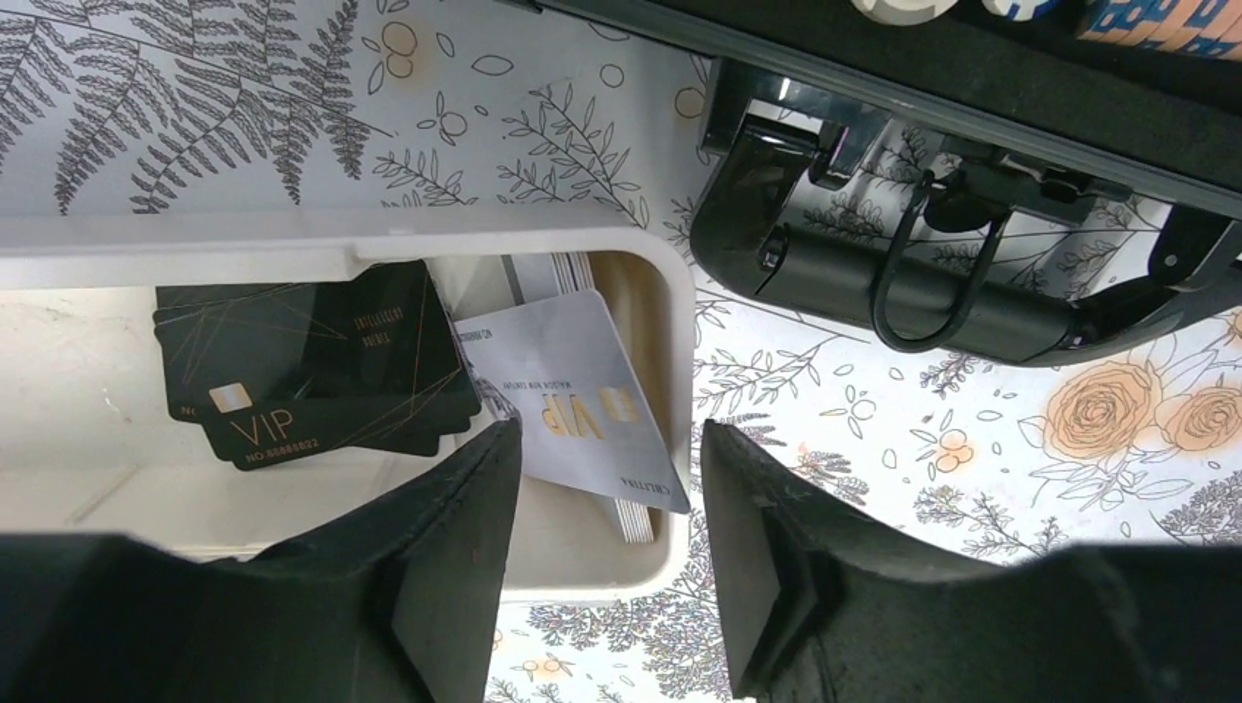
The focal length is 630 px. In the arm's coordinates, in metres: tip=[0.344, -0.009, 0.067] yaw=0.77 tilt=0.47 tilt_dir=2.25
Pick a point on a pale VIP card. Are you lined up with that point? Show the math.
Pale VIP card: at (541, 347)
Going straight down, the gripper lands at: (614, 437)
Gap right in the image ~ -0.017 m
Gap up in the image ~ 0.017 m
Image right, in the arm's axes = (cos(yaw), sin(yaw)) = (cos(0.77), sin(0.77)) = (0.718, 0.696)
Image up, in the arm's axes = (-sin(yaw), cos(yaw)) = (-0.696, 0.718)
Move = gap right * image right + gap up * image up = -0.017 * (0.718, 0.696) + 0.017 * (-0.696, 0.718) = (-0.024, 0.000) m
Goal = tip + move = (0.344, -0.009) + (-0.024, 0.000) = (0.320, -0.009) m
Length of the move = sqrt((-0.024)**2 + 0.000**2) = 0.024 m
Lined up (within 0.02 m)? 0.024 >= 0.02, so no
